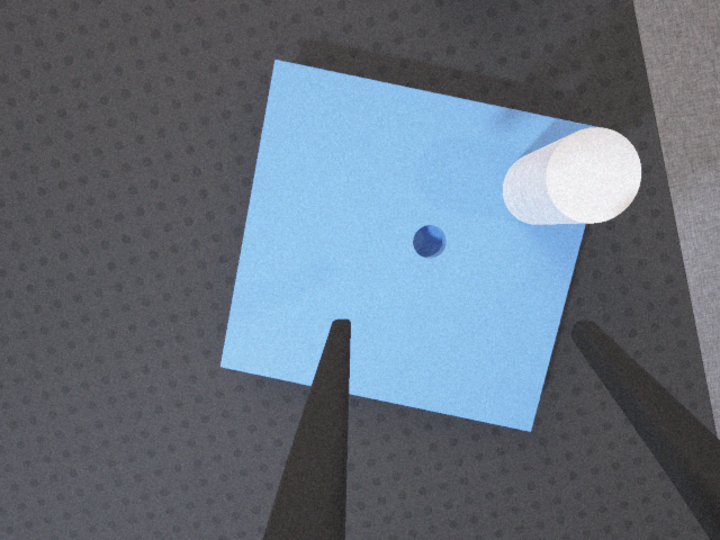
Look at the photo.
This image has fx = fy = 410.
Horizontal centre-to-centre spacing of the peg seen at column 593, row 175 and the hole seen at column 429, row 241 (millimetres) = 65
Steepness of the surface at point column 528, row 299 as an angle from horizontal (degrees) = 0
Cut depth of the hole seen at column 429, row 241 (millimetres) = 13
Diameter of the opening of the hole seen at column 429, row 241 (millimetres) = 18
